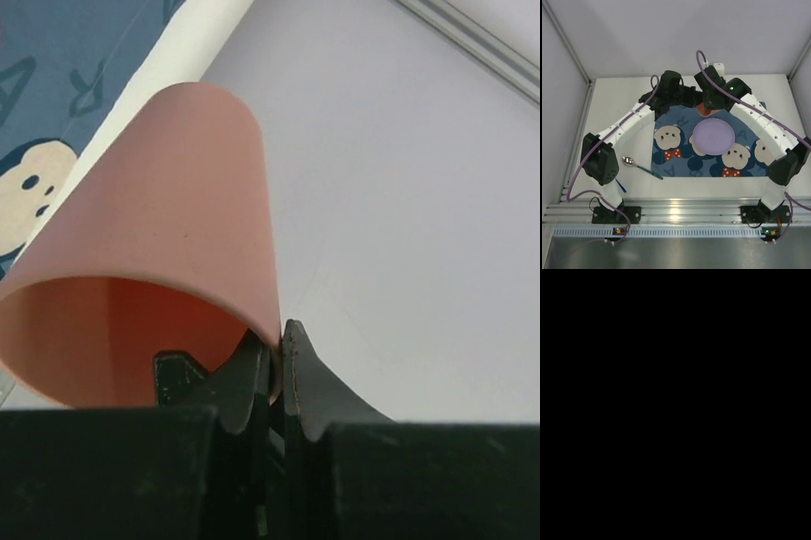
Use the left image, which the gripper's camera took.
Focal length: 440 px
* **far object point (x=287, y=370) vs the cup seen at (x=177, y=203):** The cup seen at (x=177, y=203).
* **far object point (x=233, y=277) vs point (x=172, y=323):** Point (x=172, y=323).
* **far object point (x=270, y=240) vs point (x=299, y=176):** Point (x=299, y=176).
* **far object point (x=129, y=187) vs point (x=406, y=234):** Point (x=406, y=234).
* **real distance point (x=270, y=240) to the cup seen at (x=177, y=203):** 0.040 metres.
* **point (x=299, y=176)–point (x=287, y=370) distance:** 0.585 metres.
